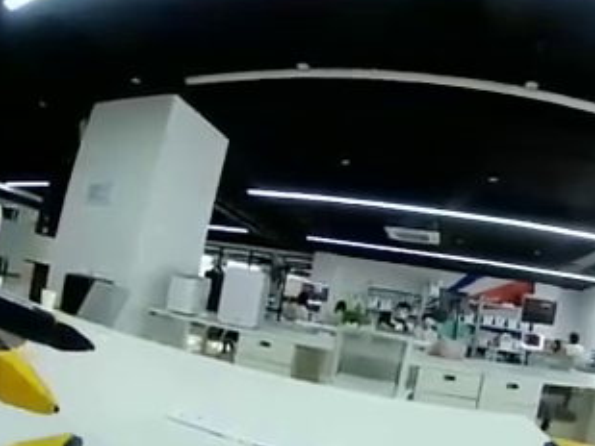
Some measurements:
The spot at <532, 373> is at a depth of 85 inches.
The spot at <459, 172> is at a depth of 155 inches.
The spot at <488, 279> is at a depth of 198 inches.
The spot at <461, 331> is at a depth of 190 inches.
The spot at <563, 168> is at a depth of 128 inches.
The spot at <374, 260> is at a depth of 207 inches.
